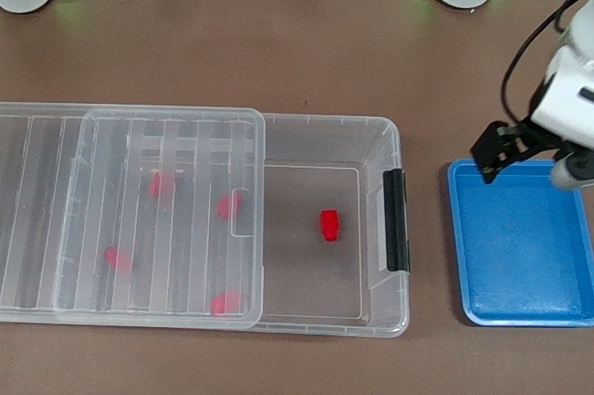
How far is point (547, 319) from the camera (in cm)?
100.4
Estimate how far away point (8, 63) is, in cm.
125.7
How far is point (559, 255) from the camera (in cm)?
106.8
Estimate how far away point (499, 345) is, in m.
1.014
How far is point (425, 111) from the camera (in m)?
1.191
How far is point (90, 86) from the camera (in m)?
1.234
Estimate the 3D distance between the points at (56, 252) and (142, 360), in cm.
28.2
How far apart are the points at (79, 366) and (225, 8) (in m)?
0.865
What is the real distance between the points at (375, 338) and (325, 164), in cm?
37.1
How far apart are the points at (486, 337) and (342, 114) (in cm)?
54.0
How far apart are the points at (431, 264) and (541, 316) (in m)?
0.219
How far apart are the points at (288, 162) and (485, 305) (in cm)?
48.6
